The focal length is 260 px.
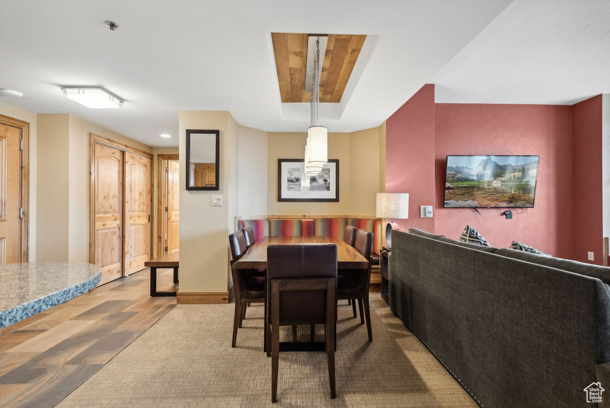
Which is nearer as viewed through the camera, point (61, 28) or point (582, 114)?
point (61, 28)

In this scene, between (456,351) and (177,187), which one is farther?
(177,187)

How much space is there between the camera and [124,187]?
4.36 m

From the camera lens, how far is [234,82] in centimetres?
243

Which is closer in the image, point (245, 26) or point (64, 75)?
point (245, 26)

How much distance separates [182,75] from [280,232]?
2.30 metres

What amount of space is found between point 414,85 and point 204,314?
3.14 metres

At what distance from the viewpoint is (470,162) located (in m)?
3.69

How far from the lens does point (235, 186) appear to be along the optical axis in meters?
3.63

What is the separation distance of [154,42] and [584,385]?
284 cm

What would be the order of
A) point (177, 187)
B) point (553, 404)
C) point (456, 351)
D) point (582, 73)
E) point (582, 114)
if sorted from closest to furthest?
1. point (553, 404)
2. point (456, 351)
3. point (582, 73)
4. point (582, 114)
5. point (177, 187)

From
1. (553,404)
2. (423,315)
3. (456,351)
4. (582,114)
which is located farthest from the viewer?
(582,114)

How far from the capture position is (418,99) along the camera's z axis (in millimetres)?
3385

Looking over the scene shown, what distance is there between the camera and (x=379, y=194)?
128 inches

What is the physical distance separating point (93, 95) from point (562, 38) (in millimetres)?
4452

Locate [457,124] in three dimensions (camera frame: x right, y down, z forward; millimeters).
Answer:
(2212, -1143, 3775)

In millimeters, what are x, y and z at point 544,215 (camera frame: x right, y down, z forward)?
(3434, 167, 3744)

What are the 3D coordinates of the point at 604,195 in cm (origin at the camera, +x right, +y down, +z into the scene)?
(391, -10, 340)

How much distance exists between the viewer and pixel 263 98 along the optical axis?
9.25 feet

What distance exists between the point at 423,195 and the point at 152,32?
3.25 metres

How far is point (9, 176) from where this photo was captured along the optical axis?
295 centimetres

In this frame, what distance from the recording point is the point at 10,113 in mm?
2963

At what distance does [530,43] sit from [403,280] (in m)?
2.52
